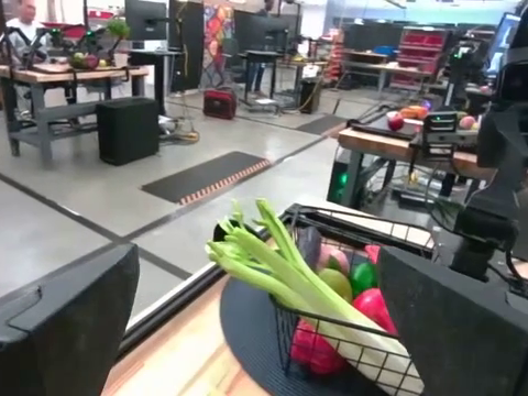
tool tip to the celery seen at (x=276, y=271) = 29 cm
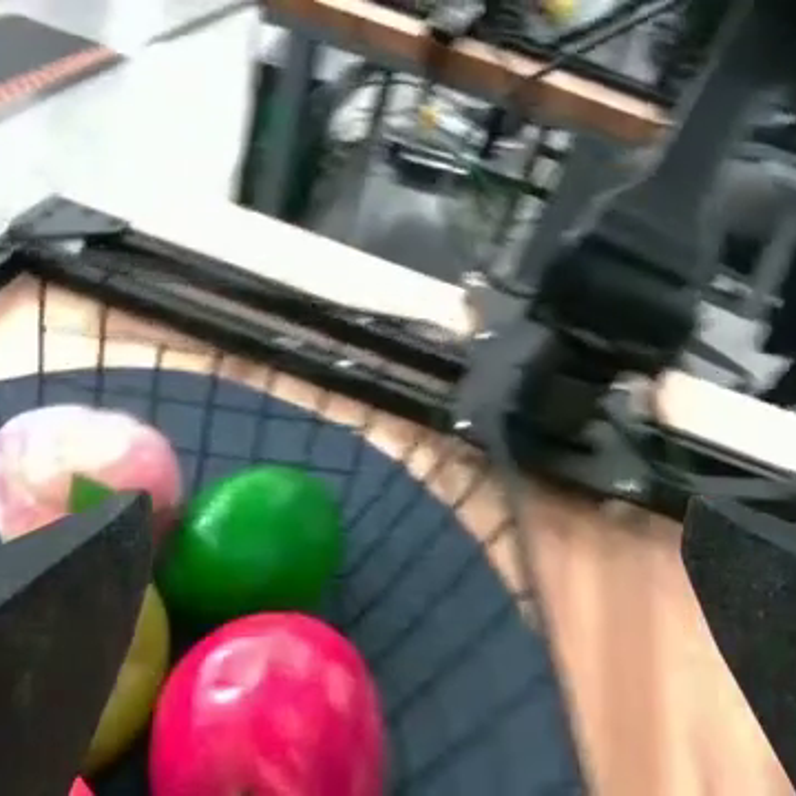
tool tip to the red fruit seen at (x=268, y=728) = 15 cm
